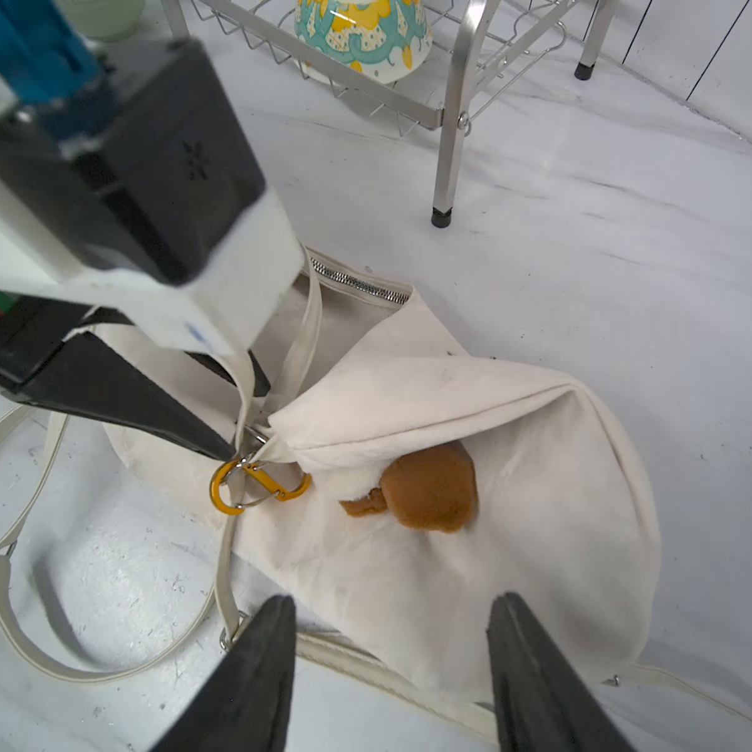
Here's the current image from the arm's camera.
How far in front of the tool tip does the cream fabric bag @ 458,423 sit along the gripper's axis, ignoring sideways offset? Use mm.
89

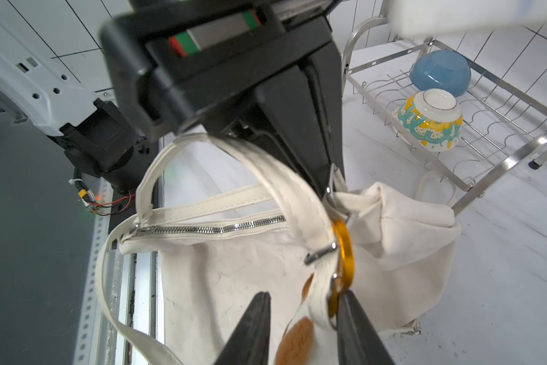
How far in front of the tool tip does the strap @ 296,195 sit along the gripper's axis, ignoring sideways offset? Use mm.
16

